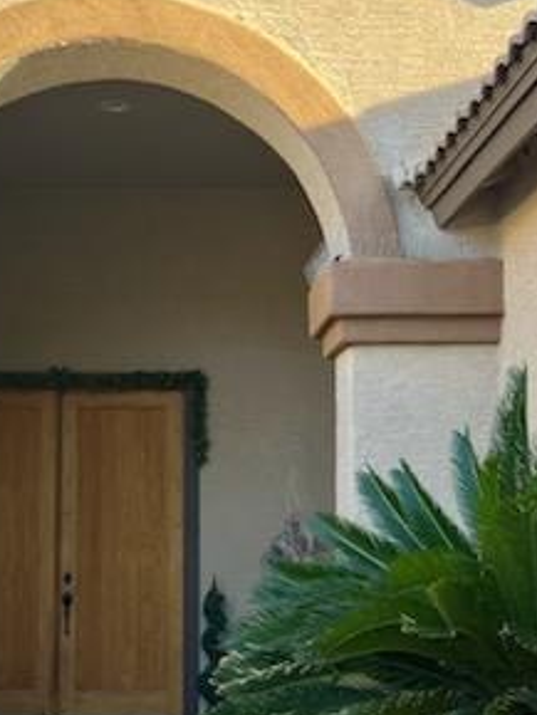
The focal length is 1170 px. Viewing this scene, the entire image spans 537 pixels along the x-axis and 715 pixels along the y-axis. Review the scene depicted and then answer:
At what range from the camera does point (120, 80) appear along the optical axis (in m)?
7.64

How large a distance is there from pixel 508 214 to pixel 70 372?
5364mm

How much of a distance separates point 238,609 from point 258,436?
1.60m

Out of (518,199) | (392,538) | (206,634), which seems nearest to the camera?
(392,538)

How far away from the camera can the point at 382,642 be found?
371cm

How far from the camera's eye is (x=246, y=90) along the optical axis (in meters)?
6.84

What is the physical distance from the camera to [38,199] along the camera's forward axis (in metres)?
11.0

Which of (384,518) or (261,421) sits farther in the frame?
(261,421)

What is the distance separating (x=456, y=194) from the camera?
618cm

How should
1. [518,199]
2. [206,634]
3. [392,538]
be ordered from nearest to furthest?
[392,538] < [518,199] < [206,634]

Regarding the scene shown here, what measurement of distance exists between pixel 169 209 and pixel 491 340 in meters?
5.16

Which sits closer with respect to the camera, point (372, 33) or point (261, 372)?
point (372, 33)

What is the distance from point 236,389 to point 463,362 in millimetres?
4540

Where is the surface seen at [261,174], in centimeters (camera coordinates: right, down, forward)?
(-8, -163, 1068)

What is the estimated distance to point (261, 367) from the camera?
10872mm

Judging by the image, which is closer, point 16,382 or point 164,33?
point 164,33

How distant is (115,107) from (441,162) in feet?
11.5

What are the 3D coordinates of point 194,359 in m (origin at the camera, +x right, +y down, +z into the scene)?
(-0.69, 0.03, 10.84)

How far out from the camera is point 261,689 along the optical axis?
4.22 m

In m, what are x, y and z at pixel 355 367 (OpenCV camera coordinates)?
(0.47, 0.06, 6.45)

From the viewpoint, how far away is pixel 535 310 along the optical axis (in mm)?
6038

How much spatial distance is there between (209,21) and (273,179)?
4078 millimetres

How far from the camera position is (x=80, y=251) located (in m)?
10.9
